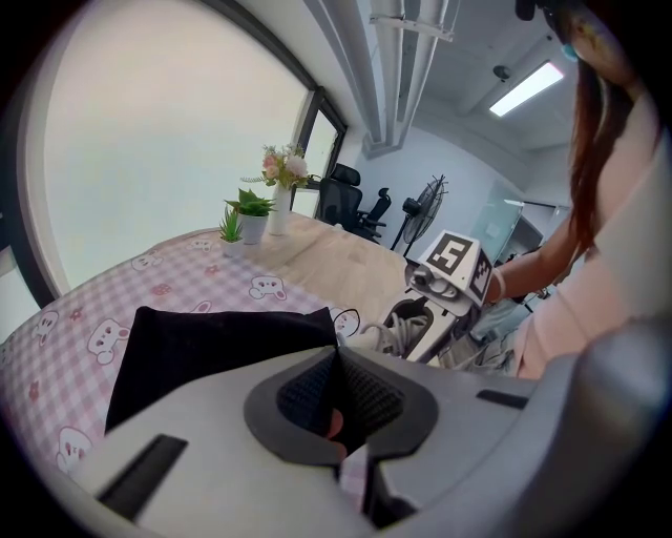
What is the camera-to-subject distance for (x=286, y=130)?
1002 mm

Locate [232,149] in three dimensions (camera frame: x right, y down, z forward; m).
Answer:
(-0.609, -0.708, 0.707)

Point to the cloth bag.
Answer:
(210, 337)

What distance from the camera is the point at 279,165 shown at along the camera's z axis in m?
0.427

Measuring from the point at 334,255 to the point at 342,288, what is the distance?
19.0cm

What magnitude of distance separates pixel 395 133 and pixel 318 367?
2.989 m

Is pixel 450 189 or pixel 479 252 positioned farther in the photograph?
pixel 450 189

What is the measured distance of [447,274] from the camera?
17.0cm

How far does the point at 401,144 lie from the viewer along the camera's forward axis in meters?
2.251

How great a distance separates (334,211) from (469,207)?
9.051 ft

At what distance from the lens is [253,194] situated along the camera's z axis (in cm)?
45.0

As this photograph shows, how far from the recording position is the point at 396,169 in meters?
2.561

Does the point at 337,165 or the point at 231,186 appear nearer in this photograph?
the point at 231,186

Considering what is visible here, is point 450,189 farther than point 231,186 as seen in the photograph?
Yes

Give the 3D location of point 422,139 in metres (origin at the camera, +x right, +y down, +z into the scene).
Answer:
(1.618, -2.421, 2.236)

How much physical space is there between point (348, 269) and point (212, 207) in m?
0.915

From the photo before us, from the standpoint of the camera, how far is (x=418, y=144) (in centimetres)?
229.4

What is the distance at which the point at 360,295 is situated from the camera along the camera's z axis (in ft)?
1.407
